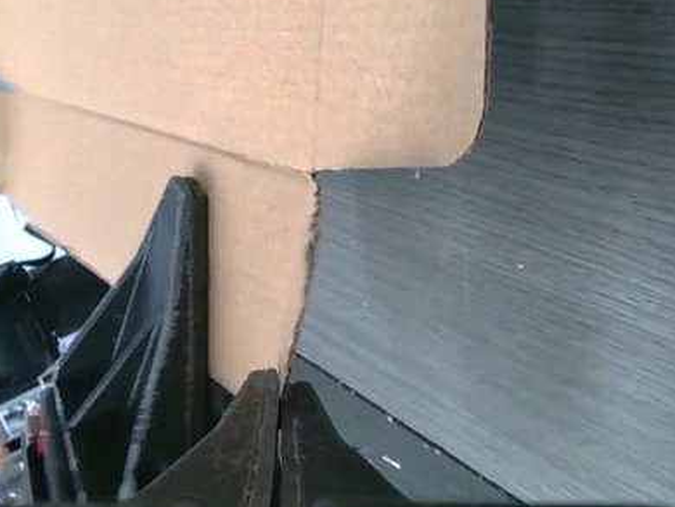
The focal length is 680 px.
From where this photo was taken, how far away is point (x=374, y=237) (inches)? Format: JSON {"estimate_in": 11.1}
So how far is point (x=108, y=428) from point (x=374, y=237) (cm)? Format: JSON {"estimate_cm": 13.4}
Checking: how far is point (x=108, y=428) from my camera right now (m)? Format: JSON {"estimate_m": 0.195}
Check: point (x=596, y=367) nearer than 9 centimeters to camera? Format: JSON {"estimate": false}
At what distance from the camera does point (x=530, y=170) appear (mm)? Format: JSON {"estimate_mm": 211}
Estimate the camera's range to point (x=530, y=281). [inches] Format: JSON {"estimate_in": 8.9}
